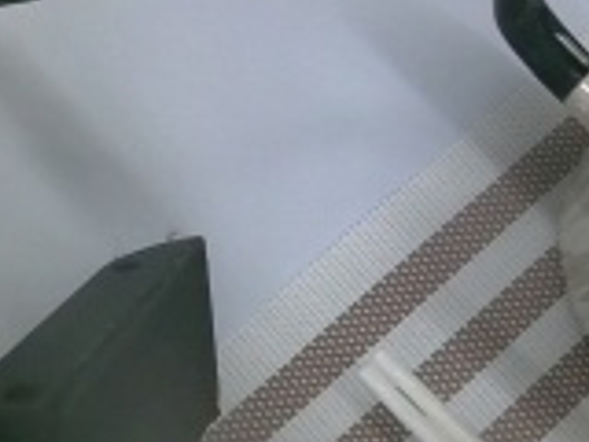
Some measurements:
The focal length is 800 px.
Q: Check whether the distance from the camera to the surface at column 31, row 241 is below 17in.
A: Yes.
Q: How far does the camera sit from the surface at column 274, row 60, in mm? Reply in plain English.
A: The surface at column 274, row 60 appears at a camera distance of 220mm.
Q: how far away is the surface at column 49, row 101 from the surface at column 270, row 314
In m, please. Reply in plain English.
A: The distance of the surface at column 270, row 314 from the surface at column 49, row 101 is about 0.082m.
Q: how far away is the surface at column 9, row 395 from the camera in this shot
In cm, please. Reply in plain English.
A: In this image, the depth of the surface at column 9, row 395 is roughly 6.9cm.
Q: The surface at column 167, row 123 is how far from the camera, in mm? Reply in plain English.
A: From the lens, the surface at column 167, row 123 is about 221mm away.
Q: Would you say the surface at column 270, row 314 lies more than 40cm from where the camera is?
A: No.
